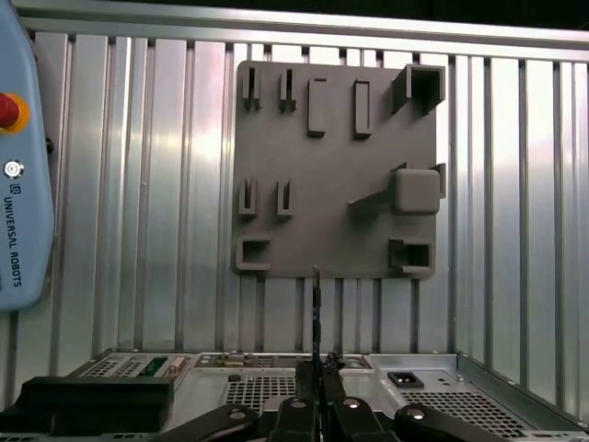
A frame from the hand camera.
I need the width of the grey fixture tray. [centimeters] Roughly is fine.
I'd estimate 20 centimeters.

